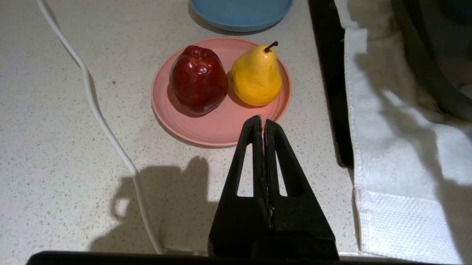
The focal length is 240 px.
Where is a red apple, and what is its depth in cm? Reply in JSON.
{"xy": [198, 84], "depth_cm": 27.2}
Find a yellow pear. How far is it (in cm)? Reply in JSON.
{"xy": [257, 75], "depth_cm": 28.6}
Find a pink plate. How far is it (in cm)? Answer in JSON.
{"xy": [221, 128], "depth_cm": 31.7}
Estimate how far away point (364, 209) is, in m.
0.273
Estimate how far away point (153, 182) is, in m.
0.286
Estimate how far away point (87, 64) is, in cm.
37.4
